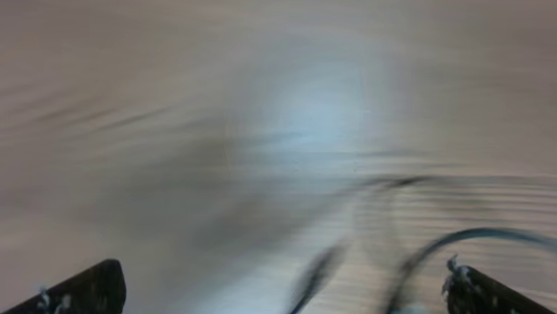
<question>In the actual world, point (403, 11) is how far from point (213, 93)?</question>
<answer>0.211 m</answer>
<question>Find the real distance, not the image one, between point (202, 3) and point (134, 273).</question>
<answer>0.266 m</answer>
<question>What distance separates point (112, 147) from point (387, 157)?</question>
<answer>0.268 m</answer>
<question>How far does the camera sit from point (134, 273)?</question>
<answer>0.323 m</answer>
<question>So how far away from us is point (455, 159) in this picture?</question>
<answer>0.350 m</answer>
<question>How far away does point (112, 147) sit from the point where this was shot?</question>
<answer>0.322 m</answer>
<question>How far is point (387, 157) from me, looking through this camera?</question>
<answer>0.344 m</answer>
